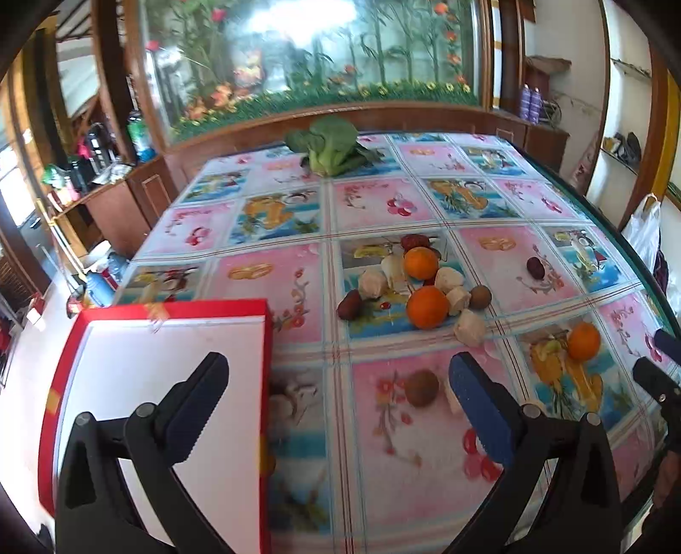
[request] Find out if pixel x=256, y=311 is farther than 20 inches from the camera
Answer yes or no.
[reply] No.
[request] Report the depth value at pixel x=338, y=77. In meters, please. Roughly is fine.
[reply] Approximately 0.99 meters.
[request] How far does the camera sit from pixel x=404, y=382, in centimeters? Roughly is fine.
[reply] Approximately 18 centimeters.
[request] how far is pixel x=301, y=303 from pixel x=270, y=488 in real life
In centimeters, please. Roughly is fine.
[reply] Approximately 16 centimeters.
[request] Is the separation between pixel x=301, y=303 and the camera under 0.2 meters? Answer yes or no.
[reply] No.
